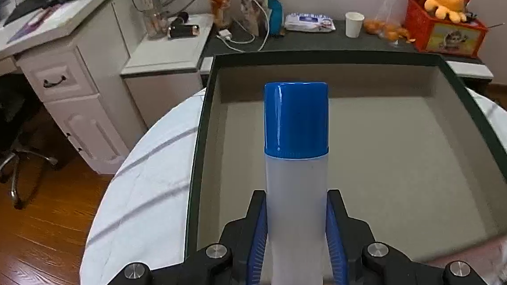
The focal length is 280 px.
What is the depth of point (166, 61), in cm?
84.6
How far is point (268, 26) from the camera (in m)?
0.96
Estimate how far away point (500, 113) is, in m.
0.32
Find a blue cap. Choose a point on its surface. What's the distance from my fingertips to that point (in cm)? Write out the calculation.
Where the fingertips would meet: at (292, 199), depth ≈ 13.1 cm
Blue cap: at (296, 107), depth ≈ 9.9 cm
Forward = object depth - fingertip depth = 9.9 - 13.1 = -3.2 cm
Right of the fingertips ≈ 0.1 cm
Down from the fingertips ≈ -4.2 cm
Straight-line distance = √(forward² + right² + down²) = √((-3.2)² + 0.1² + (-4.2)²) = 5.3 cm
